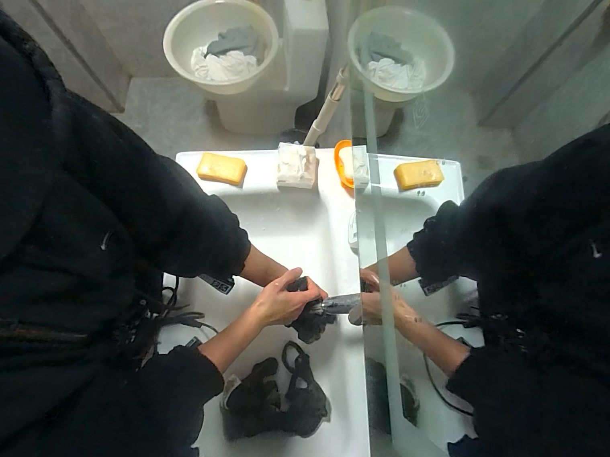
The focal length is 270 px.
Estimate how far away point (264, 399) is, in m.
0.598
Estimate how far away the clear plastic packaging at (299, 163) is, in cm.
64.9
